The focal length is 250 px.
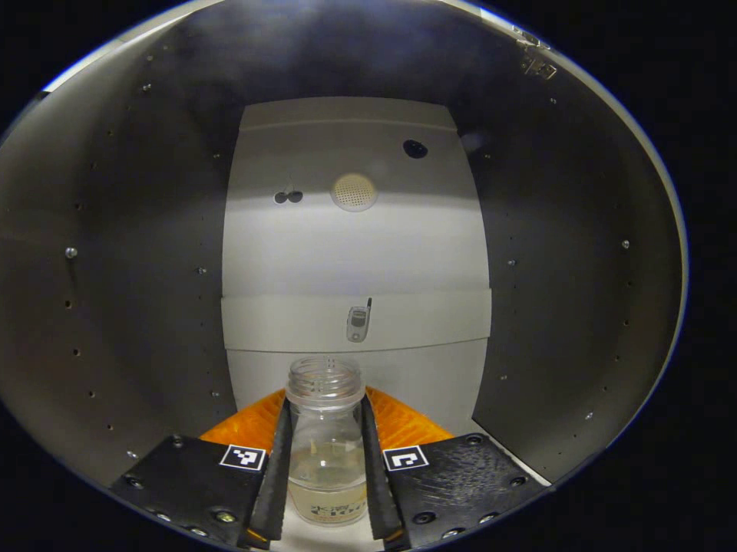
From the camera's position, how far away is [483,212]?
1.124 feet

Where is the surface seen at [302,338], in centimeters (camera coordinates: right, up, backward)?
(-8.2, -9.1, -29.5)

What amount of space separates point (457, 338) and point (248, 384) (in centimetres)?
29.9

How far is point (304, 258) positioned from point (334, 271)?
45 millimetres

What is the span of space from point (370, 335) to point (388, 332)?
0.024m

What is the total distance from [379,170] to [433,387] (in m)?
0.373

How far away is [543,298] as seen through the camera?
0.728 ft

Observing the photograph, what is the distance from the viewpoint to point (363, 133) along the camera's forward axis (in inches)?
13.80

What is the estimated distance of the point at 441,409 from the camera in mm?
314

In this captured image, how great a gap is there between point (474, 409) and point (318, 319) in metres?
0.302

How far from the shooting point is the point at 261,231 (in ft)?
1.017

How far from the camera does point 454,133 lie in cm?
36.5

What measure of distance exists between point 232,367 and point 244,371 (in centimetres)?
1.7

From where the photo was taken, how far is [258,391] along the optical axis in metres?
0.281

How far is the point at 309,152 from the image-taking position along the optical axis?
33.5 cm

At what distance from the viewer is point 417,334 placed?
31.5cm

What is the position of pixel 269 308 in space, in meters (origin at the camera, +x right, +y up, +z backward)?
(-0.125, -0.048, -0.292)

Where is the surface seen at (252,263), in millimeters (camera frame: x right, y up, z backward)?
(-155, 20, -303)
